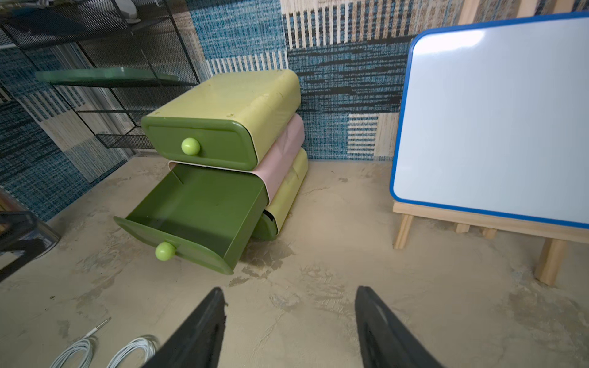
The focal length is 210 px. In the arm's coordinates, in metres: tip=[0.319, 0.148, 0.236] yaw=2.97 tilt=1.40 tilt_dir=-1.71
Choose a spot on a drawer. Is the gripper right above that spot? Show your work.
Drawer: pixel (197, 216)
Where the gripper would land: below the image
Offset right in the image: about -0.190 m
Offset up in the image: about 0.212 m
Image right, in the arm's axes = (cos(yaw), sin(yaw)) = (cos(2.97), sin(2.97)) = (-0.985, 0.171)
Image up, in the arm's axes = (-sin(yaw), cos(yaw)) = (-0.171, -0.985)
Move = offset right * image right + offset up * image up = -0.190 * (-0.985, 0.171) + 0.212 * (-0.171, -0.985) = (0.151, -0.241) m
Target = tip + move = (0.319, 0.148) + (0.151, -0.241) = (0.470, -0.093) m
Length of the move = sqrt(0.151^2 + (-0.241)^2) = 0.284 m
Lined up (within 0.02 m)? 0.284 >= 0.02, so no
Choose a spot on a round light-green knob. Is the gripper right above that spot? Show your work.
Round light-green knob: pixel (164, 249)
Where the gripper would land: below the image
Offset right in the image: about -0.189 m
Offset up in the image: about 0.125 m
Image right, in the arm's axes = (cos(yaw), sin(yaw)) = (cos(2.97), sin(2.97)) = (-0.985, 0.171)
Image up, in the arm's axes = (-sin(yaw), cos(yaw)) = (-0.171, -0.985)
Move = offset right * image right + offset up * image up = -0.189 * (-0.985, 0.171) + 0.125 * (-0.171, -0.985) = (0.165, -0.155) m
Target = tip + move = (0.319, 0.148) + (0.165, -0.155) = (0.484, -0.007) m
Length of the move = sqrt(0.165^2 + (-0.155)^2) = 0.226 m
Lined up (within 0.02 m)? 0.226 >= 0.02, so no
